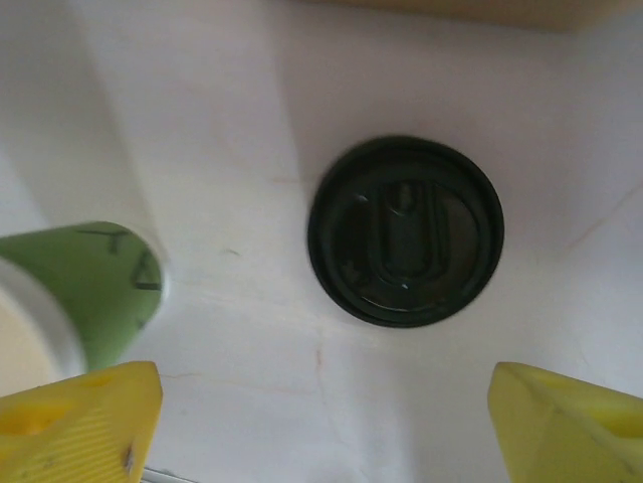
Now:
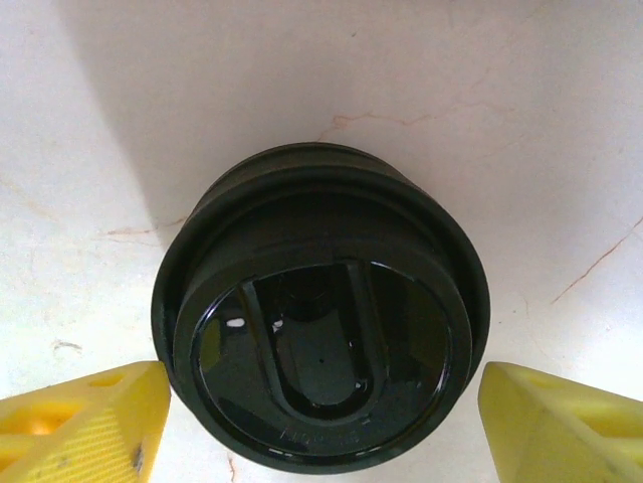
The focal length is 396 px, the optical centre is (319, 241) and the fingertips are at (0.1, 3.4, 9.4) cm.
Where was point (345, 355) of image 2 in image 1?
[420, 245]
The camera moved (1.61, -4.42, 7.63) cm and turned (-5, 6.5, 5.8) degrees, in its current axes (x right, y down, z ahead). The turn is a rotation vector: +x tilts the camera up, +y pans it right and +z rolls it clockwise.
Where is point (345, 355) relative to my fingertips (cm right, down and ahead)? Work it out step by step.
In image 1: (420, 245)
Lens distortion: small
Corrected for the turn = (420, 245) rotated by (5, -6.5, -5.8) degrees = (372, 203)
Disparity in y = 203 - 355 = -152 px
Pixels from centre = 203 - 241 = -38 px
Depth = (focal length * move down - pixels from centre * move ahead) / disparity = (396 * (-4.42) - (-38) * 7.63) / (-152) = (-1750.32 - (-289.94)) / (-152) = -1460.38 / (-152) = 9.6 cm
Right of the camera = (x - centre x) * depth / focal length = (345 - 319) * 9.6 / 396 = 0.6 cm
Down from the camera = (y - centre y) * depth / focal length = (355 - 241) * 9.6 / 396 = 2.8 cm
Offset = (right, down, depth) - fingertips = (0.6, 2.8, 9.6) - (0.1, 3.4, 9.4) = (0.5, -0.6, 0.2) cm
Between the fingers? yes
